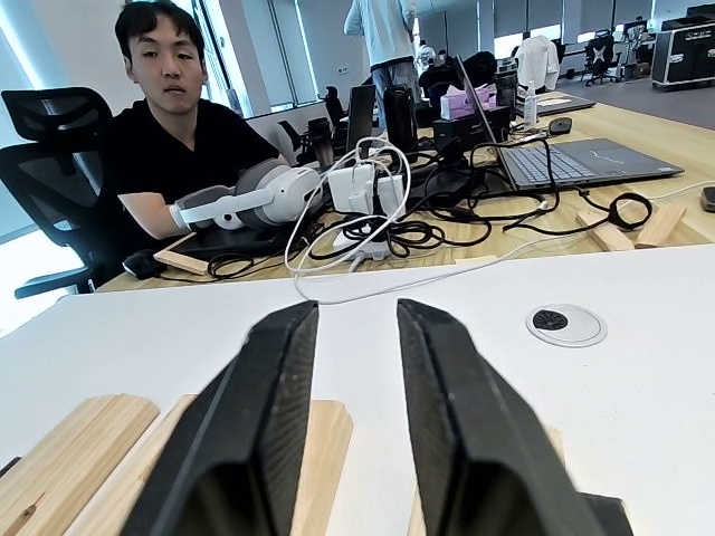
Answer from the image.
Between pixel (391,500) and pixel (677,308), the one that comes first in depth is pixel (391,500).
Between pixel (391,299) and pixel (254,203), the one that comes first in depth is pixel (391,299).
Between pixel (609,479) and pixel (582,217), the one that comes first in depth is pixel (609,479).
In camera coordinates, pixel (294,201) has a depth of twenty-four inches.
